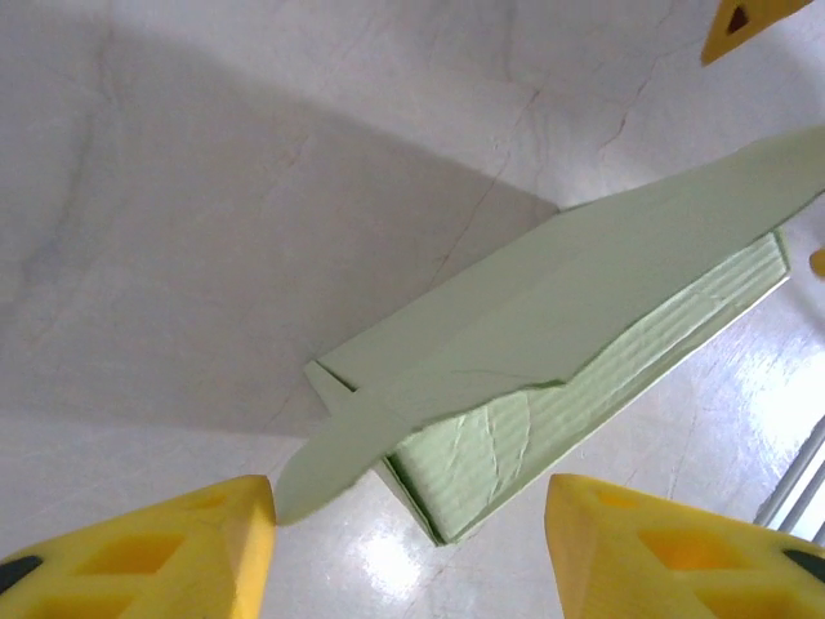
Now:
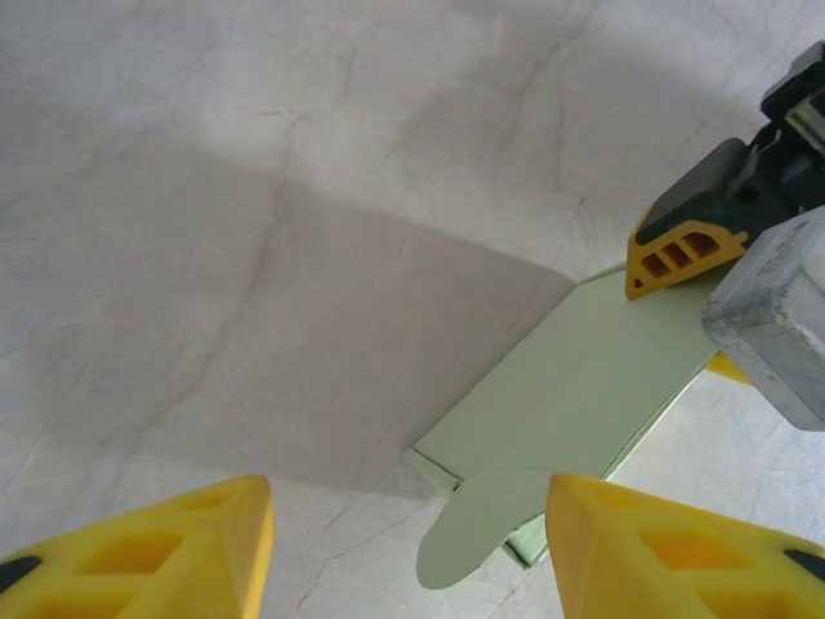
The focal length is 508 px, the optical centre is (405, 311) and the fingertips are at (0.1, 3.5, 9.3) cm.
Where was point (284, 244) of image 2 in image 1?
[118, 137]
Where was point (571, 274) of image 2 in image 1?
[520, 188]
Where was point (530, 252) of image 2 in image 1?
[470, 159]
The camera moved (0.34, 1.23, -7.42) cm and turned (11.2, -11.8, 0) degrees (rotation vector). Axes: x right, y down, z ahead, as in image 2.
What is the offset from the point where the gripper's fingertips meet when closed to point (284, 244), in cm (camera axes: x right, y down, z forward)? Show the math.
Same point in image 1: (118, 137)
Lens distortion: small
With the camera's turn undone = (118, 137) rotated by (-11.2, 11.8, 0) degrees = (252, 252)
Disparity in x = 252 − 284 = -32 px
Pixels from centre = 252 − 405 = -153 px
Depth = (focal length × move right − pixels from centre × move ahead) / disparity = (508 × 0.34 − (-153) × (-7.42)) / (-32) = (172.72 − 1135.26) / (-32) = -962.54 / (-32) = 30.1 cm
Right of the camera = (x − centre x) × depth / focal length = (284 − 405) × 30.1 / 508 = -7.2 cm
Down from the camera = (y − centre y) × depth / focal length = (244 − 311) × 30.1 / 508 = -4.0 cm
Offset = (right, down, depth) − fingertips = (-7.2, -4.0, 30.1) − (0.1, 3.5, 9.3) = (-7.3, -7.5, 20.8) cm
If I closed now, would that point be between the fingertips? no
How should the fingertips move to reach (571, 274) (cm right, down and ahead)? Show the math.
Same point in image 1: (520, 188)
Lens distortion: small
With the camera's turn undone = (520, 188) rotated by (-11.2, 11.8, 0) degrees = (632, 285)
Disparity in x = 632 − 571 = 61 px
Pixels from centre = 632 − 405 = 227 px
Depth = (focal length × move right − pixels from centre × move ahead) / disparity = (508 × 0.34 − 227 × (-7.42)) / 61 = (172.72 − (-1684.34)) / 61 = 1857.06 / 61 = 30.4 cm
Right of the camera = (x − centre x) × depth / focal length = (571 − 405) × 30.4 / 508 = 9.9 cm
Down from the camera = (y − centre y) × depth / focal length = (274 − 311) × 30.4 / 508 = -2.2 cm
Offset = (right, down, depth) − fingertips = (9.9, -2.2, 30.4) − (0.1, 3.5, 9.3) = (9.8, -5.7, 21.1) cm
If I closed now, would that point be between the fingertips? no
